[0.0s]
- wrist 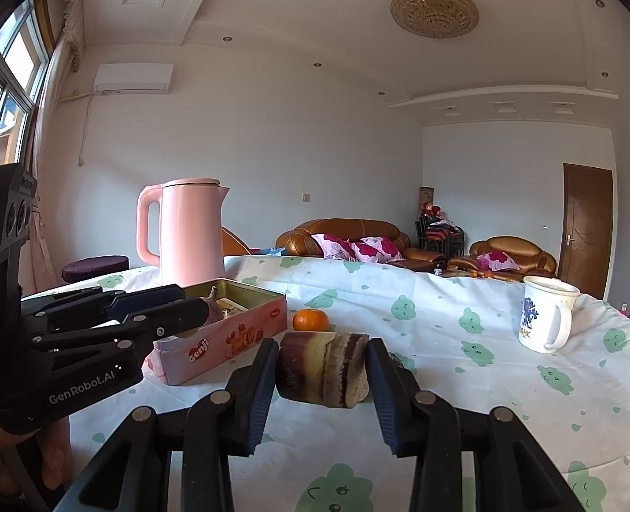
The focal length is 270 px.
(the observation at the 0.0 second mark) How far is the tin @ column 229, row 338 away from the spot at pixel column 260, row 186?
Around 108 inches

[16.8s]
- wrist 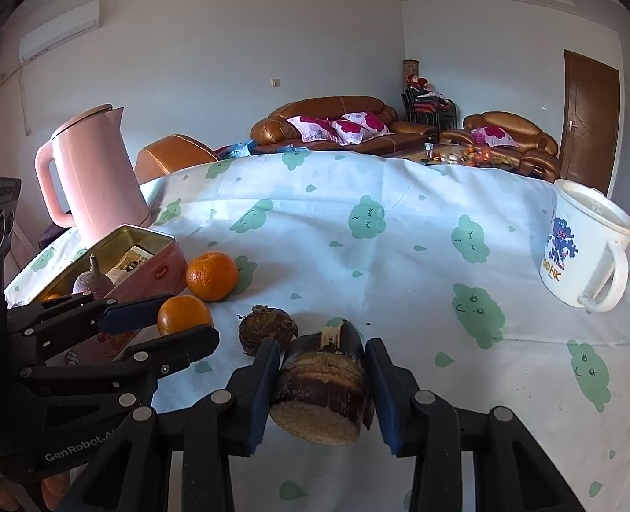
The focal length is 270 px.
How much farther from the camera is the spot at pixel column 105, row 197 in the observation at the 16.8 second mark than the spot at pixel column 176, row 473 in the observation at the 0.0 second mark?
8 inches

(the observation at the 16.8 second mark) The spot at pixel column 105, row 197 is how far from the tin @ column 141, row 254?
Around 5 inches

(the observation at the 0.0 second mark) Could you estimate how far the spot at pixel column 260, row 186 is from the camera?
Around 112 inches

